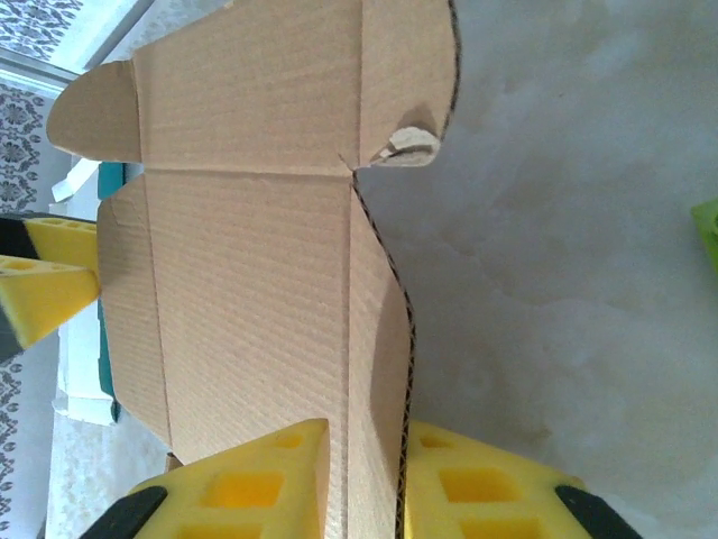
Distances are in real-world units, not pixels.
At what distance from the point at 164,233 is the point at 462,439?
16.1cm

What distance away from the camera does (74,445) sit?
56.8 cm

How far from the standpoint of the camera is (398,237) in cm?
20.2

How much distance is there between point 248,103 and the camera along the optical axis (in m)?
0.138

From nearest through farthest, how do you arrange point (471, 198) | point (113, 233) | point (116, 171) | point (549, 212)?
point (549, 212), point (471, 198), point (113, 233), point (116, 171)

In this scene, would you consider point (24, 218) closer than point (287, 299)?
No

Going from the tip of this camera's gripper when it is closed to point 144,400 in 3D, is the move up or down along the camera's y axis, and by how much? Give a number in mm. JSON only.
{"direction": "down", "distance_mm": 32}

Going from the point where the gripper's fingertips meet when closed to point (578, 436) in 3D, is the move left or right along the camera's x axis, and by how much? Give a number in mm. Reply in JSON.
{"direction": "right", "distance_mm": 71}

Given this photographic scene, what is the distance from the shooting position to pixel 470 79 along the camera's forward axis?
180 mm

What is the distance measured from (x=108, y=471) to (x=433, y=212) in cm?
47.1

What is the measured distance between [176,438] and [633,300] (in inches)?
7.99

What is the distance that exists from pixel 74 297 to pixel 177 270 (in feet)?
0.189

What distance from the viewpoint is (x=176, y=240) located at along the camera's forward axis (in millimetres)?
186

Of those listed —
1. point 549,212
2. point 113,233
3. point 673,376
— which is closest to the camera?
point 673,376

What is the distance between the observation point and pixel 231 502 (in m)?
0.070

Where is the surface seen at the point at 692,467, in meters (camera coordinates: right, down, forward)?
(0.093, 0.054, 0.122)

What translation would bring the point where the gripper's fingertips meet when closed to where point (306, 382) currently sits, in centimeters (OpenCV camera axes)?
(-1.6, -0.3, 3.9)

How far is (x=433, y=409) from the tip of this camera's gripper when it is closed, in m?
0.097

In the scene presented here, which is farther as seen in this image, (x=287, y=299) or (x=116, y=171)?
(x=116, y=171)

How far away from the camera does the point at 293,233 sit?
0.425ft

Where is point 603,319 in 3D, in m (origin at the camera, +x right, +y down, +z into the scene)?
(0.078, 0.014, 0.140)

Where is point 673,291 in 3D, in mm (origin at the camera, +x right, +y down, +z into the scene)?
(92, 5, 127)

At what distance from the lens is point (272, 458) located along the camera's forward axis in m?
0.073

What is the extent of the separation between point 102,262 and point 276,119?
0.160 meters

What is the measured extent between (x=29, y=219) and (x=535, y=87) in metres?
0.275

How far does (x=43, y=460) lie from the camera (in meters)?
0.690
